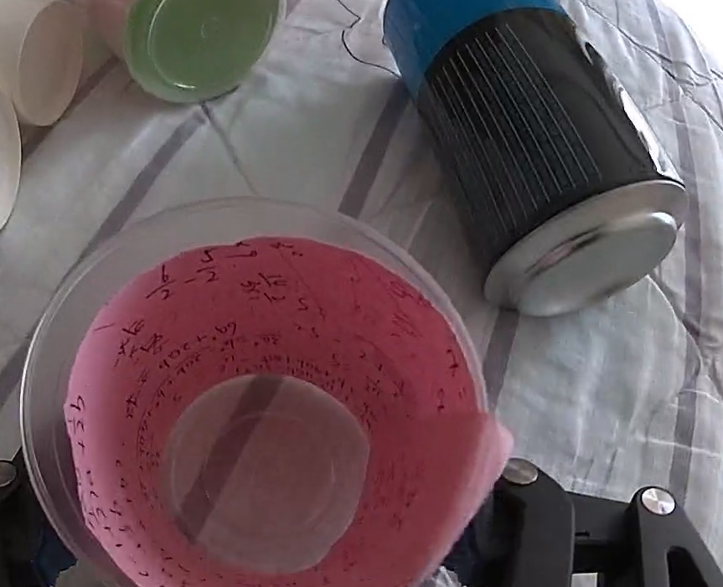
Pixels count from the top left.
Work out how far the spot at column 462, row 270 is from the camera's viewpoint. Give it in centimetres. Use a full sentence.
The spot at column 462, row 270 is at a depth of 15.9 cm.
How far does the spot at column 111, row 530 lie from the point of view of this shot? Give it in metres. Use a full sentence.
The spot at column 111, row 530 sits 0.065 m from the camera.
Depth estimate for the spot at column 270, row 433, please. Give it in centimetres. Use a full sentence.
The estimated depth of the spot at column 270, row 433 from the camera is 13.0 cm.
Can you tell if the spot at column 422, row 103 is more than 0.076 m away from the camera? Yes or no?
Yes.
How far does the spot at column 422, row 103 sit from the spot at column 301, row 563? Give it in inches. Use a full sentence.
The segment joining the spot at column 301, row 563 and the spot at column 422, row 103 has a length of 5.2 in.
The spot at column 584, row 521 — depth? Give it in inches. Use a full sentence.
Looking through the camera, the spot at column 584, row 521 is about 3.1 in away.
